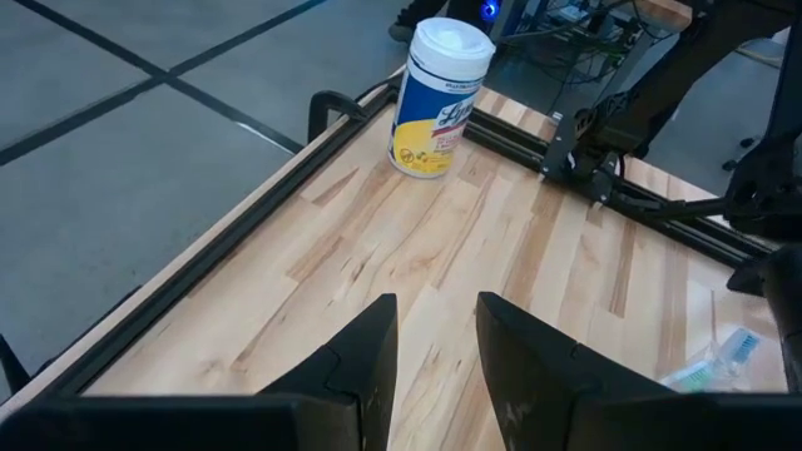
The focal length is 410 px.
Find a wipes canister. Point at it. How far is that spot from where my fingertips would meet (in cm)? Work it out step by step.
Where the fingertips would meet: pixel (441, 300), depth ~ 11.0 cm
Wipes canister: pixel (453, 49), depth ~ 50.8 cm
Ahead = object depth - fingertip depth = 50.8 - 11.0 = 39.8 cm
Right of the fingertips ~ 5.2 cm
Down from the fingertips ~ -24.5 cm
Distance = sqrt(ahead**2 + right**2 + down**2) = sqrt(39.8**2 + 5.2**2 + (-24.5)**2) = 47.0 cm
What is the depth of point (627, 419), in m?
0.05
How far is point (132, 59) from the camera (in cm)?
205.1
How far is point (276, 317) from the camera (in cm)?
46.6
